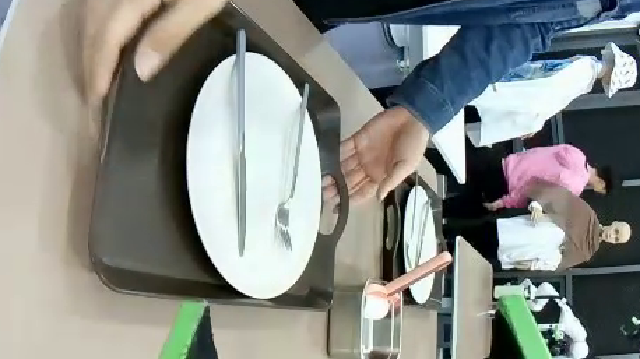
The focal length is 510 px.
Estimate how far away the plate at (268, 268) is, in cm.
52.9
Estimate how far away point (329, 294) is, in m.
0.670
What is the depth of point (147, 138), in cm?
39.8
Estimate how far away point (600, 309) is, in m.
3.947
